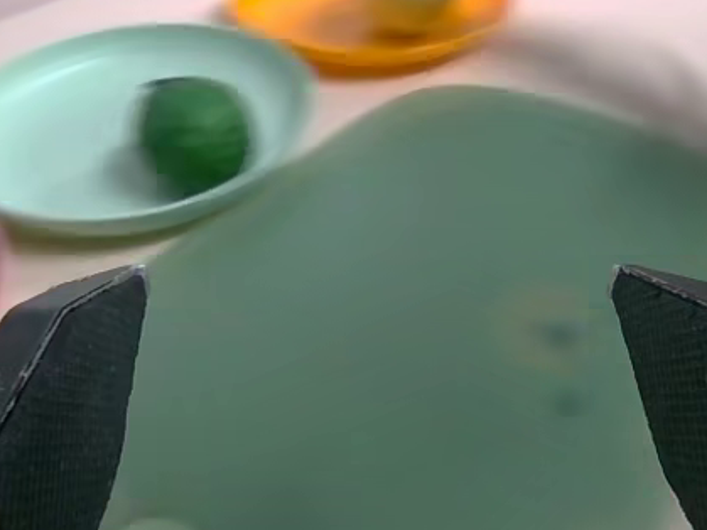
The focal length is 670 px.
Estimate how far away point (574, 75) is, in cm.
40.1
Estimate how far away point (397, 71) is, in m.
0.414
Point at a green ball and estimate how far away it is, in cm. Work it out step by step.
Location: (193, 118)
Edge pixels: (140, 136), (250, 136)
Span in pixels = 250 − 140 = 110 px
Real span ≈ 5.2 cm
Distance = focal length × real span / span in pixels = 670 × 5.2 / 110 = 31.7 cm
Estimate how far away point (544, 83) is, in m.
0.395
